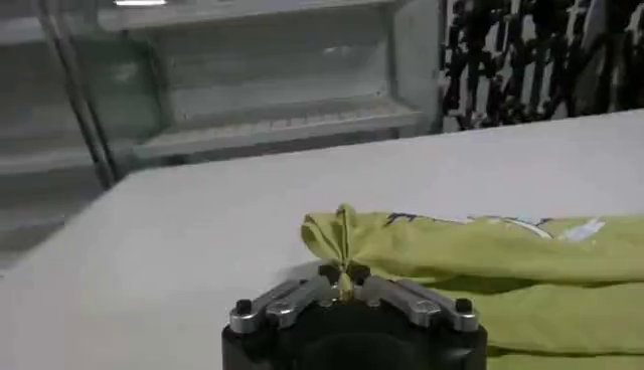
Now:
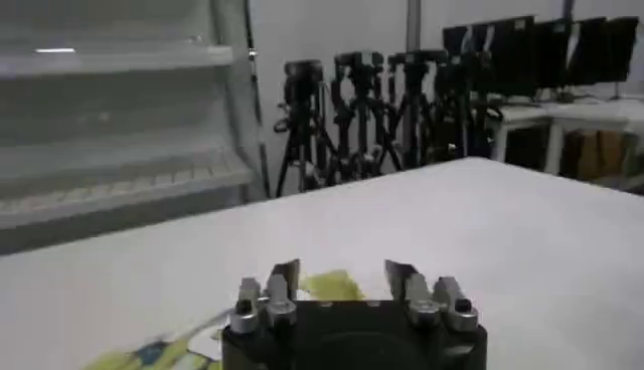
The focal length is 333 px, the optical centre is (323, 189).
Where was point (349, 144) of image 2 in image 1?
[522, 92]
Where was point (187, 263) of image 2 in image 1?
[419, 174]
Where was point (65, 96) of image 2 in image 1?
[251, 40]
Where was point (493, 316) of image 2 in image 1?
out of view
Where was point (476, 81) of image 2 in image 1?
out of view
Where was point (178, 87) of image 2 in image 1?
[344, 31]
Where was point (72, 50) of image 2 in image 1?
out of view
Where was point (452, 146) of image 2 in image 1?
out of view
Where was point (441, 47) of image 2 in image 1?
out of view
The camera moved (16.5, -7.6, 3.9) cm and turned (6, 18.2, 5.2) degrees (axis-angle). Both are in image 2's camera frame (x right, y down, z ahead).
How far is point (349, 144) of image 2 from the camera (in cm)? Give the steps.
Match in image 1: (522, 92)
Lens distortion: small
With the camera's turn undone = (522, 92) rotated by (-6, -18.2, -5.2) degrees = (388, 127)
Shift in x = 388 − 349 = 39 px
Pixels from centre = 388 − 323 = 65 px
Depth = (focal length × move right − pixels from centre × move ahead) / shift = (333 × 16.5 − 65 × 3.9) / 39 = (5494.5 − 253.5) / 39 = 5241 / 39 = 134.4 cm
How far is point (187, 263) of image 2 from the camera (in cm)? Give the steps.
Match in image 1: (419, 174)
Lens distortion: small
With the camera's turn undone = (419, 174) rotated by (-6, -18.2, -5.2) degrees = (311, 205)
Shift in x = 311 − 187 = 124 px
Pixels from centre = 311 − 323 = -12 px
Depth = (focal length × move right − pixels from centre × move ahead) / shift = (333 × 16.5 − (-12) × 3.9) / 124 = (5494.5 − (-46.8)) / 124 = 5541.3 / 124 = 44.7 cm
